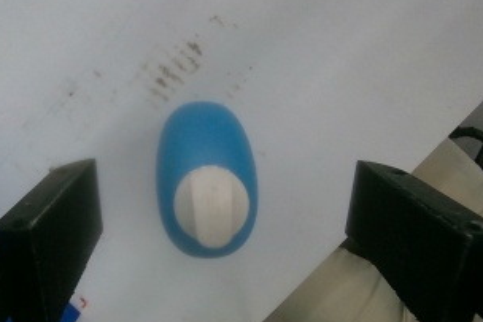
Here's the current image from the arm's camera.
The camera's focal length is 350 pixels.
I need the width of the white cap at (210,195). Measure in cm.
3.1 cm

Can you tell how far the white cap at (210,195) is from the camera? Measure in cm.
14.0 cm

